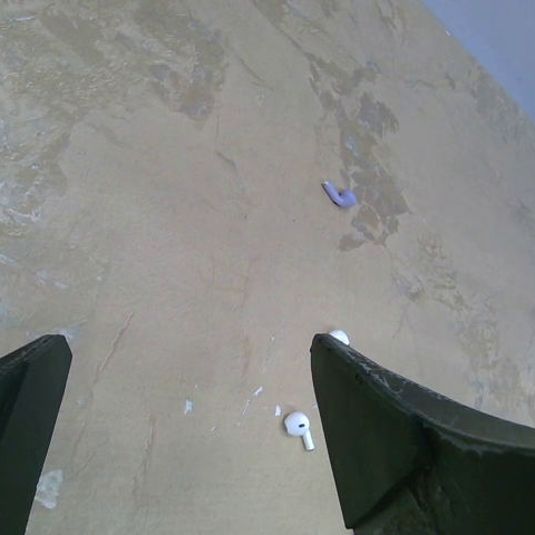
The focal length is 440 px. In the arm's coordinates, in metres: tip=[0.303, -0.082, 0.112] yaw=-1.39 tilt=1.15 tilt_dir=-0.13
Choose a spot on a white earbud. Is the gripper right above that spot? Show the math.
White earbud: at (297, 422)
Where the gripper would land: (89, 352)
Gap right in the image ≈ 0.145 m
Gap up in the image ≈ -0.044 m
Image right, in the arm's axes = (cos(yaw), sin(yaw)) = (cos(-1.39), sin(-1.39)) = (0.180, -0.984)
Image up, in the arm's axes = (-sin(yaw), cos(yaw)) = (0.984, 0.180)
Move = gap right × image right + gap up × image up = 0.145 × (0.180, -0.984) + (-0.044) × (0.984, 0.180) = (-0.017, -0.151) m
New position = tip + move = (0.303, -0.082) + (-0.017, -0.151) = (0.286, -0.233) m
Length of the move = √((-0.017)² + (-0.151)²) = 0.152 m
Lined up (within 0.02 m)? 0.152 ≥ 0.02, so no
